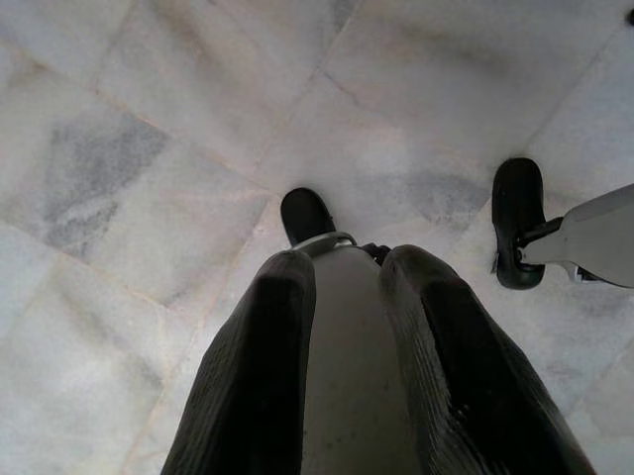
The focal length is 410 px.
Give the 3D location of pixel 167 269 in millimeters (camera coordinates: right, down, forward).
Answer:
(-243, 52, 644)

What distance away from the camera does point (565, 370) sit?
0.654 metres

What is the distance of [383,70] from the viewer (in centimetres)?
58.5

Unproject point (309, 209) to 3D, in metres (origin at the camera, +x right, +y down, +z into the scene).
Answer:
(-0.013, -0.042, 0.592)

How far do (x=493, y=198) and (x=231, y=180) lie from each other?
1.318ft

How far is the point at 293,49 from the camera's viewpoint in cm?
58.5

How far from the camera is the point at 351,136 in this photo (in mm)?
600

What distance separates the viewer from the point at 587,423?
663mm

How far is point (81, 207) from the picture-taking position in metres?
0.636

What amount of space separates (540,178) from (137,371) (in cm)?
70.9

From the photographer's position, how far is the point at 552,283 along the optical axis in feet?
2.075

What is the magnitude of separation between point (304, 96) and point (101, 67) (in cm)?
31.2

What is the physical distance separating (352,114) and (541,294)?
414 millimetres

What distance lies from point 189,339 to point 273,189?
0.934 feet

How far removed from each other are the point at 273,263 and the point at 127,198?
622 millimetres

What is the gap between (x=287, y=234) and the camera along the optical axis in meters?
0.608

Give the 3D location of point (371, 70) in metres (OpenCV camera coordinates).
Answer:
(0.078, -0.245, 0.585)

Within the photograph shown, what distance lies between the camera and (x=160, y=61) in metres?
0.598
